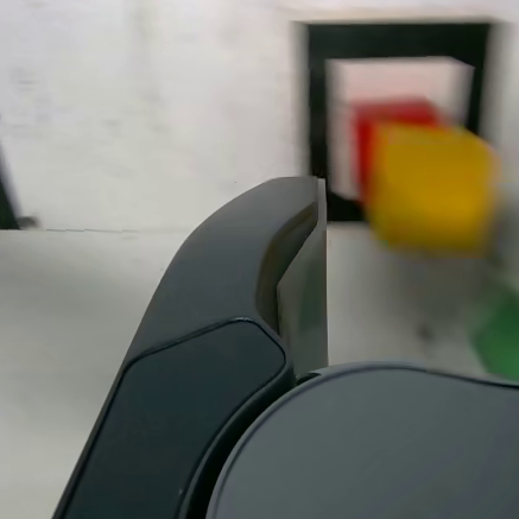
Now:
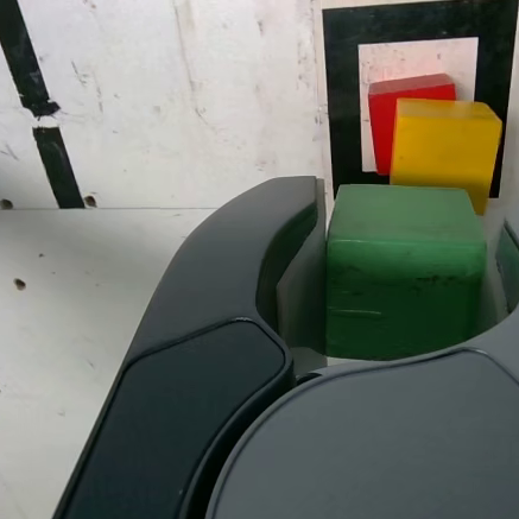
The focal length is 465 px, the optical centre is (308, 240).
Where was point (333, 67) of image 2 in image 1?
[307, 84]
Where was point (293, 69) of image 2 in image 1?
[267, 85]
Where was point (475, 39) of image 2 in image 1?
[455, 60]
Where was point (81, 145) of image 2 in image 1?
[23, 159]
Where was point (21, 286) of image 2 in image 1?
out of view
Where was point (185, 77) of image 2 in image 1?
[145, 89]
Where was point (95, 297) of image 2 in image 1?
[37, 327]
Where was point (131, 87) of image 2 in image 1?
[82, 97]
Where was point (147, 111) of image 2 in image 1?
[101, 124]
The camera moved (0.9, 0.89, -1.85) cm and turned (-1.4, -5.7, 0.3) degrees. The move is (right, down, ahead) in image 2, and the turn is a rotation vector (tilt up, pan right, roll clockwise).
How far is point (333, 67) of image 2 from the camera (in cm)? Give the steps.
Match in image 1: (307, 84)
Lens distortion: small
With the camera's turn undone = (307, 84) rotated by (1.4, 5.7, -0.3) degrees = (353, 70)
Shift in x = 353 − 333 = 20 px
Pixels from centre = 353 − 308 = 45 px
Depth = (focal length × move right − pixels from centre × move ahead) ÷ shift = (465 × 0.9 − 45 × (-1.85)) ÷ 20 = (418.5 − (-83.25)) ÷ 20 = 501.75 ÷ 20 = 25.1 cm
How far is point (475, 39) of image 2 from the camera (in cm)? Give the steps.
Match in image 1: (455, 60)
Lens distortion: small
With the camera's turn undone = (455, 60) rotated by (1.4, 5.7, -0.3) degrees = (508, 39)
Shift in x = 508 − 475 = 33 px
Pixels from centre = 508 − 308 = 200 px
Depth = (focal length × move right − pixels from centre × move ahead) ÷ shift = (465 × 0.9 − 200 × (-1.85)) ÷ 33 = (418.5 − (-370)) ÷ 33 = 788.5 ÷ 33 = 23.9 cm
